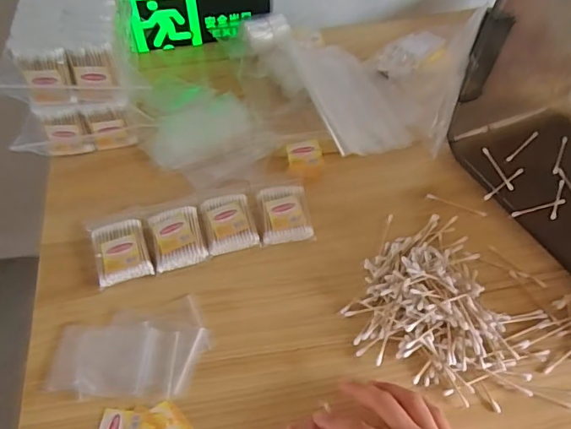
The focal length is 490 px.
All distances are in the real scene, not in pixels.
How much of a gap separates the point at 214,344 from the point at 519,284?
0.327m

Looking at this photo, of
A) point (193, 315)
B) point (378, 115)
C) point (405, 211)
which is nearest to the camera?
point (193, 315)

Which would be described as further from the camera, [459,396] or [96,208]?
[96,208]

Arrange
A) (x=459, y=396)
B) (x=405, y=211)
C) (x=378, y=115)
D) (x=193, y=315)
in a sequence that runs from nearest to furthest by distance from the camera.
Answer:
(x=459, y=396)
(x=193, y=315)
(x=405, y=211)
(x=378, y=115)

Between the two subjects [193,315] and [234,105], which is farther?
[234,105]

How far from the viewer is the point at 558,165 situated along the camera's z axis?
614 millimetres

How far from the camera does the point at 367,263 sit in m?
0.536

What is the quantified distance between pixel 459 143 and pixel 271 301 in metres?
0.321

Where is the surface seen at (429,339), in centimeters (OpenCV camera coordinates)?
(13.9, 12.0, 47.7)

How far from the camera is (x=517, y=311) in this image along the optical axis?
0.522 meters

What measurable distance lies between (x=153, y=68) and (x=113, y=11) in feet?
0.634

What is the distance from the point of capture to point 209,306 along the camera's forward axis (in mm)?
521

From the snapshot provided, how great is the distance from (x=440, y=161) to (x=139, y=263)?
1.258 feet

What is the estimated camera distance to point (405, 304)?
494mm

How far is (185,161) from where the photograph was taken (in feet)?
2.067

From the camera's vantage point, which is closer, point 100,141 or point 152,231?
point 152,231

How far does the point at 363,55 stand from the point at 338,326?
1.466ft

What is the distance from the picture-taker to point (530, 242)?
1.830 ft

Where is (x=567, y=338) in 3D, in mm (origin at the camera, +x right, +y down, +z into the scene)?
(281, 123, 494)

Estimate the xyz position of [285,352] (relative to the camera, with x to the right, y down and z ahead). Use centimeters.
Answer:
(0.0, 13.8, 49.5)

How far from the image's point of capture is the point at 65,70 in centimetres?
56.8

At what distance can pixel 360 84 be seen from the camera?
698 mm
